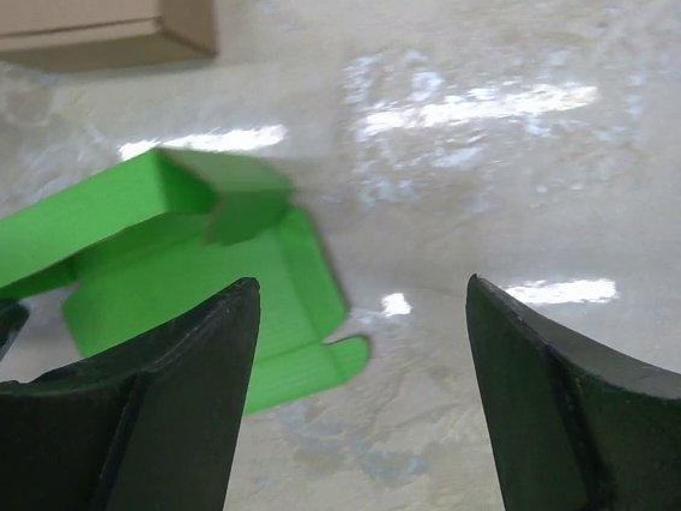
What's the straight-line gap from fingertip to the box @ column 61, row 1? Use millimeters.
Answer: 170
